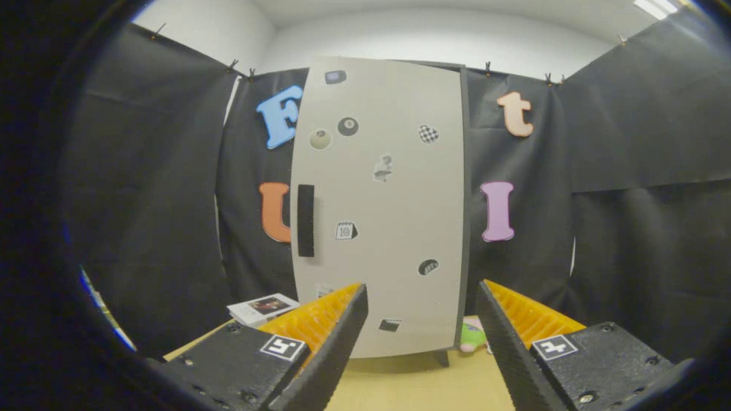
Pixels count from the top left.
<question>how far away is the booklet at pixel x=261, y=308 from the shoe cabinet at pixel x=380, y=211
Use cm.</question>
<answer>65.3</answer>
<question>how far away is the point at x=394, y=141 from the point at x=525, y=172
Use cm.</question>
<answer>87.5</answer>
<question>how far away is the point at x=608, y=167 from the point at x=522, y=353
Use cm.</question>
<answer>114.2</answer>
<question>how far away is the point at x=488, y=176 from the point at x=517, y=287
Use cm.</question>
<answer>64.7</answer>
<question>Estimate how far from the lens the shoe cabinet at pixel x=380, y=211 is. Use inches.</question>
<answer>16.3</answer>
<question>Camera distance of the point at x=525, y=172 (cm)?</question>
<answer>95.7</answer>
